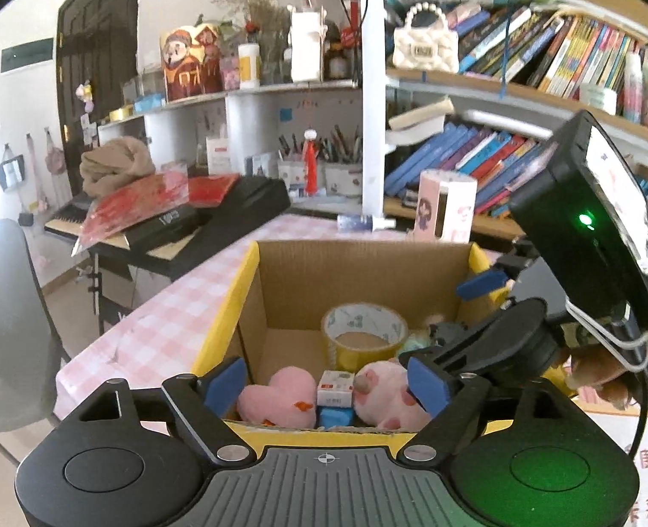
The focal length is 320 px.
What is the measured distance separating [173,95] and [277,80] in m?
0.324

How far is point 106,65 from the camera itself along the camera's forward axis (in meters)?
1.157

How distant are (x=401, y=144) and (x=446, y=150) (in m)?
0.101

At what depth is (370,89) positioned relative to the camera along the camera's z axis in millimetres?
529

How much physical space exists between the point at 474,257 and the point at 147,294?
1.337 m

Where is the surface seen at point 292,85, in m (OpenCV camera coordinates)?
(-0.071, -0.403, 0.639)

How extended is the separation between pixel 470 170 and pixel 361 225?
0.850ft

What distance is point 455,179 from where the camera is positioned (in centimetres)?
38.4

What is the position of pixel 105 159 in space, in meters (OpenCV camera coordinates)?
(-0.742, -0.365, 0.856)

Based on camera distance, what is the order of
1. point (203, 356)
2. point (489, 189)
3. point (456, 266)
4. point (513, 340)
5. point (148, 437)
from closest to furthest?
point (148, 437)
point (513, 340)
point (203, 356)
point (456, 266)
point (489, 189)

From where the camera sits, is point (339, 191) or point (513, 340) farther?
point (339, 191)

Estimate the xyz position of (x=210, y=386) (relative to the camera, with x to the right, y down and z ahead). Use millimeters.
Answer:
(-39, 42, 99)

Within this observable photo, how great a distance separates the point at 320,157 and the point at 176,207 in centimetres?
40.2

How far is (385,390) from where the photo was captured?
222mm

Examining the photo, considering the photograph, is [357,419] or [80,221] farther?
[80,221]

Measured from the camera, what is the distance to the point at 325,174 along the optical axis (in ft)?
2.707

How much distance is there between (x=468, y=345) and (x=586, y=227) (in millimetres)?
96

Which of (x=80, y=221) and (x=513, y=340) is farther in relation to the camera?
(x=80, y=221)

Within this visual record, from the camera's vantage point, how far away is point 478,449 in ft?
0.177

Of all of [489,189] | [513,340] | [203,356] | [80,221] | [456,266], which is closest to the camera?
[513,340]

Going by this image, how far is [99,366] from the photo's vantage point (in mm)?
306

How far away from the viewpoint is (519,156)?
53.4 centimetres

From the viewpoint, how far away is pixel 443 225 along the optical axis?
0.392 m
